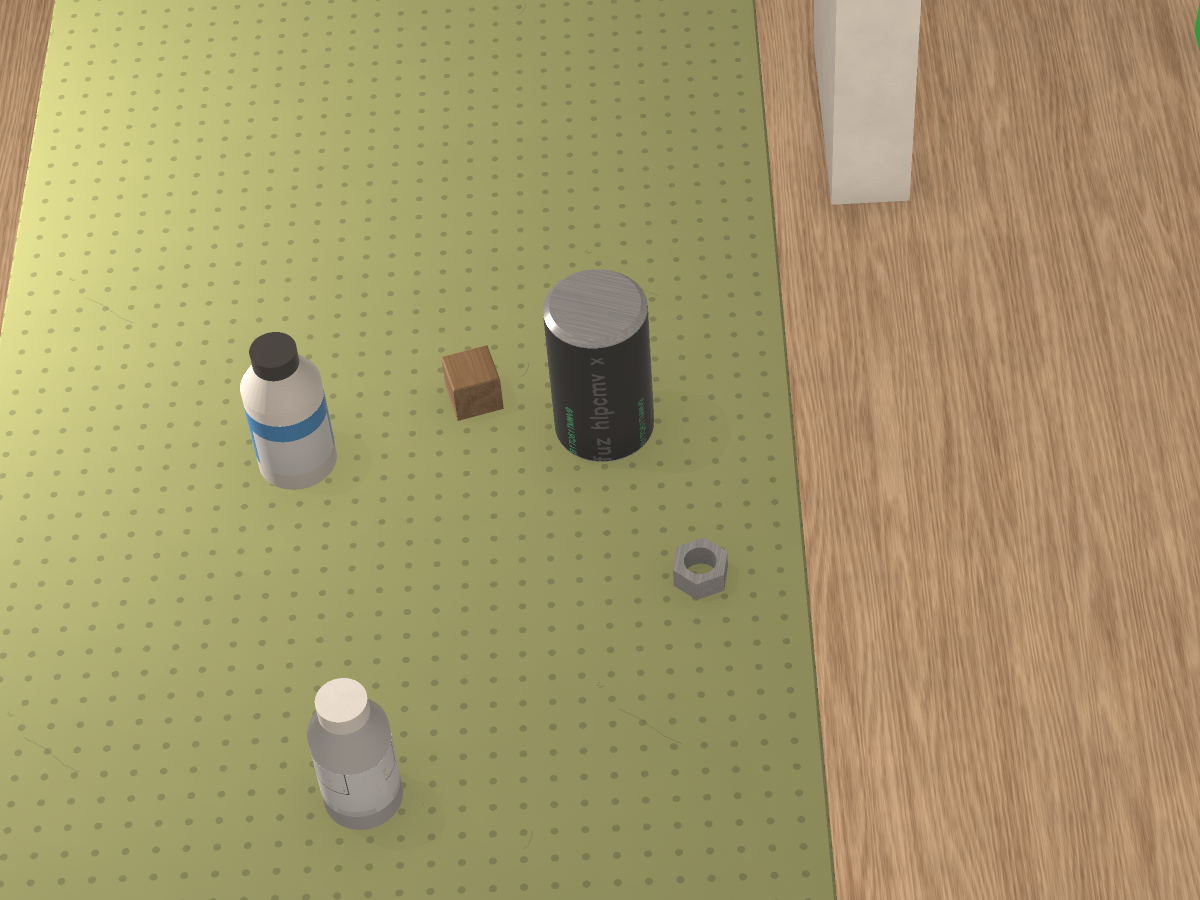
**What distance is the block at pixel <472, 382> from the camera at, in metres? No need to be exact.**
1.7

**Give me the range from the camera to the surface at <817, 595>. Answer in metres. No need to be exact.**
2.5

**How far from the camera would you say the bottle at pixel <287, 414> is, in metres? No need to be exact.**
1.6

**The bottle at pixel <287, 414> to the nut at pixel <700, 556>, how far, in metres? No need to be exact.**
0.3

**Distance of the surface at <817, 595> relative to the block at pixel <472, 382>, in metres? No need to be exact.**
0.8

**How much extra distance from the camera does the surface at <332, 135> have compared with the surface at <602, 271>, in metres? No need to be exact.**
0.3

**The surface at <361, 751> is how far from the surface at <602, 271>, in metres? No need to be exact.**
0.4

